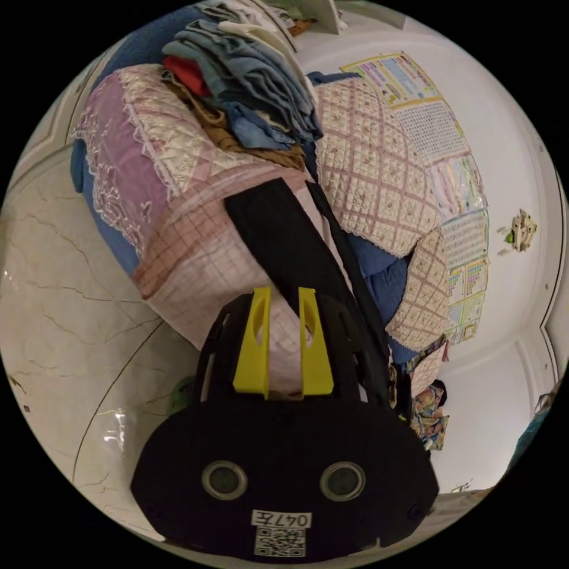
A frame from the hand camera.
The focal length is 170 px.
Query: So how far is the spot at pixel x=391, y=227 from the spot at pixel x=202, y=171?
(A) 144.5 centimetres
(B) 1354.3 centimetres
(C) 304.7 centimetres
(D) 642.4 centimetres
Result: (A) 144.5 centimetres
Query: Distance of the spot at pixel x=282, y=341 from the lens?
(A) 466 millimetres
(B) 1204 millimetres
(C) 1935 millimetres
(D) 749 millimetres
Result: (A) 466 millimetres
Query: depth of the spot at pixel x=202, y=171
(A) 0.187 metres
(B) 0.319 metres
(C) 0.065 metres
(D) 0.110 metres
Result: (B) 0.319 metres
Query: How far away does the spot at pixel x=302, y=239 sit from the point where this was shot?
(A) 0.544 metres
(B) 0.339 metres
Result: (A) 0.544 metres
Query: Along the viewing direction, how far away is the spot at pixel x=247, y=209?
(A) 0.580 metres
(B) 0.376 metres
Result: (B) 0.376 metres
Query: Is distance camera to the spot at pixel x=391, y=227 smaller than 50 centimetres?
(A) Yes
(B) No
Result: (B) No
